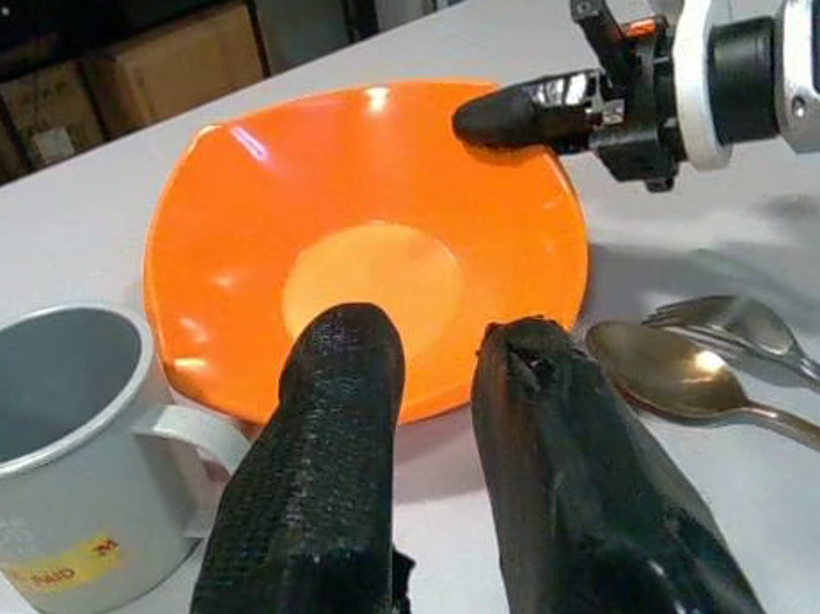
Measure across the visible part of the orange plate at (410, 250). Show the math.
Actual span ≈ 19.5 cm
Edges: (145, 254), (585, 248)
Apparent span = sqrt((585 - 145)^2 + (254 - 248)^2) = 440 px
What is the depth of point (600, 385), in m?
0.076
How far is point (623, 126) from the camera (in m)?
0.300
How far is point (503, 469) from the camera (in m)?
0.081
